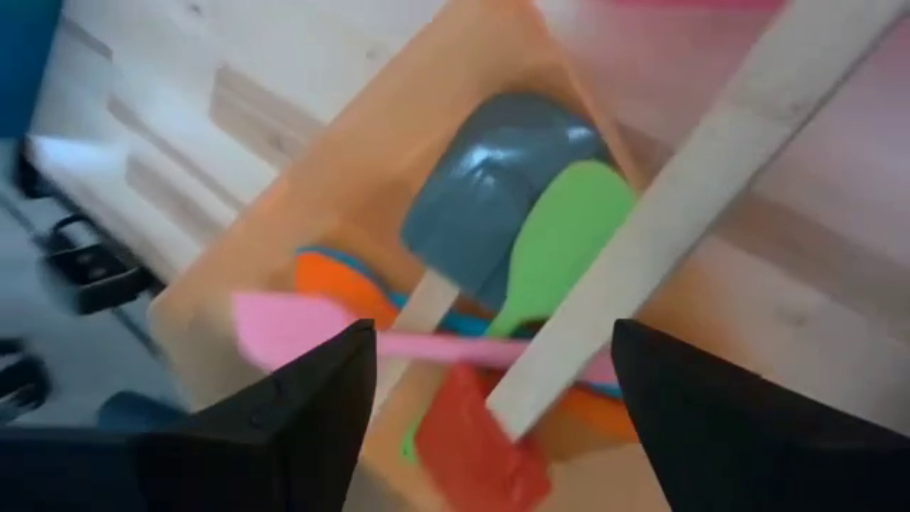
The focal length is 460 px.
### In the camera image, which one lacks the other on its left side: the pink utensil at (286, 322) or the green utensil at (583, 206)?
the pink utensil

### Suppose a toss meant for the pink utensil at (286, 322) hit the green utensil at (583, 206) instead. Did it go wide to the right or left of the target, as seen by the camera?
right

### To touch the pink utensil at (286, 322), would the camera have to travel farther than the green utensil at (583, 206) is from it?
yes

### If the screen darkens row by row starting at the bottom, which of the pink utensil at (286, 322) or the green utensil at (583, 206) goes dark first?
the pink utensil

